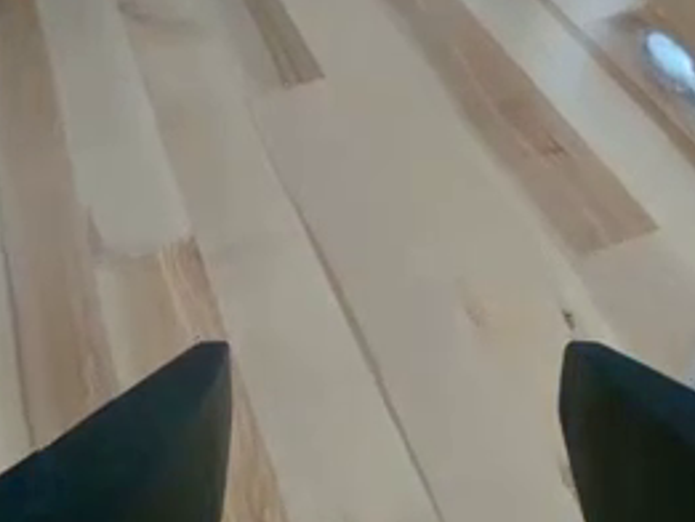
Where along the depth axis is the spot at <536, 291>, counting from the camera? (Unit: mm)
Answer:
I'd say 335mm.
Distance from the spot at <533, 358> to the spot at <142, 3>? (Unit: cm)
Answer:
My estimate is 31.3cm.
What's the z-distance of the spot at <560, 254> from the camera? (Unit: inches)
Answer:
Close to 13.7in.
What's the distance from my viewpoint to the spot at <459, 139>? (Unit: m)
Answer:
It's 0.395m away.
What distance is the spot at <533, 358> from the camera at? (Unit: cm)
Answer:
The camera is 31.6cm from the spot at <533, 358>.
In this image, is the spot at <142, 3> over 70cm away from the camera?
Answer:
no
